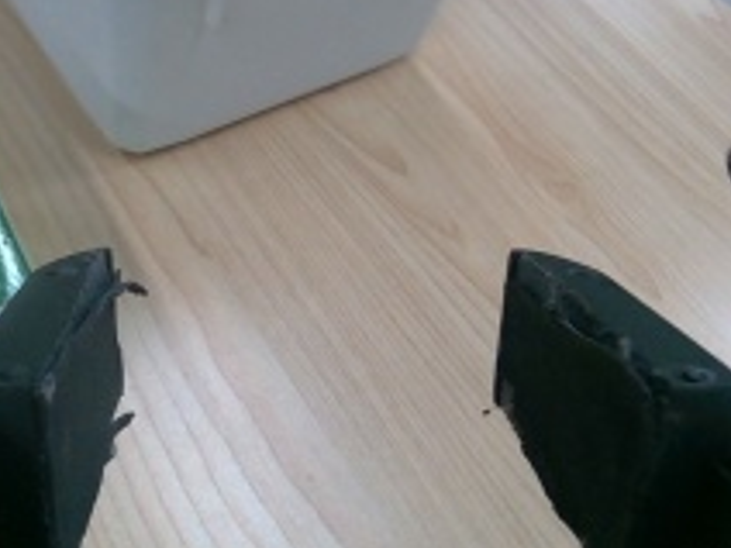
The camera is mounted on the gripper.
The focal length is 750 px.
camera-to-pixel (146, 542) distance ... 21.2 centimeters
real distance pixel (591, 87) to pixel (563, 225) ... 9.0 centimeters
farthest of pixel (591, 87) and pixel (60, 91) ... Pixel (591, 87)
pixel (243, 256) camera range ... 27.1 centimeters
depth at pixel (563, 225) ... 32.3 centimeters
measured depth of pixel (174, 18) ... 22.1 centimeters
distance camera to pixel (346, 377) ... 25.9 centimeters
